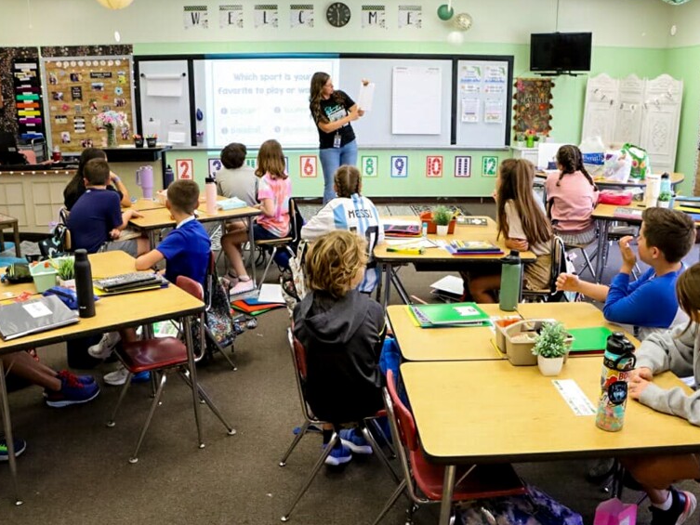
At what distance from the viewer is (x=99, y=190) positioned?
14.3 ft

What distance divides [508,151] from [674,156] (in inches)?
84.8

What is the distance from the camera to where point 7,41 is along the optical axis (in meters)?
8.66

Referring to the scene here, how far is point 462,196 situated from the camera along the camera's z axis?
941 cm

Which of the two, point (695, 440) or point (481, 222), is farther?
point (481, 222)

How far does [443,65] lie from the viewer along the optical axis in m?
8.85

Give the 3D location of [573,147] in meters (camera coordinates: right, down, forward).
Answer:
(1.80, -0.93, 5.45)

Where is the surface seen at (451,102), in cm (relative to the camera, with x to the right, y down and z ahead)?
(135, -212, 898)

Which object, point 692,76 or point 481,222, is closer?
point 481,222

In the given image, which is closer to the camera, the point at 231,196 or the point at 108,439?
the point at 108,439

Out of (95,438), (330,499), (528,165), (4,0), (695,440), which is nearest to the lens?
(695,440)

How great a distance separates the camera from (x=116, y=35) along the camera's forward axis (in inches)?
339

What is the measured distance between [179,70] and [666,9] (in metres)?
6.54

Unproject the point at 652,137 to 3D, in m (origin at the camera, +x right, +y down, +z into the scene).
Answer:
(4.06, -1.68, 9.07)

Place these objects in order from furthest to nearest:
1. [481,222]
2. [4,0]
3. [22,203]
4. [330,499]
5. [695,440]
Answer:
1. [4,0]
2. [22,203]
3. [481,222]
4. [330,499]
5. [695,440]

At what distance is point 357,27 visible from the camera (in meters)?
8.70

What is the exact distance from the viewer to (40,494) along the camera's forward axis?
2802 millimetres

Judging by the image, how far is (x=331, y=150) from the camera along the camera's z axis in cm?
662

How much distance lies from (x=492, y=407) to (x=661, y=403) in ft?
1.62

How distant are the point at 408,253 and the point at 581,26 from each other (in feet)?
21.5

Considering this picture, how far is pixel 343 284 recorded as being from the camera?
2.54 metres

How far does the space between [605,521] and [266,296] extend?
11.7ft

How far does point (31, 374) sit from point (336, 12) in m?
6.61
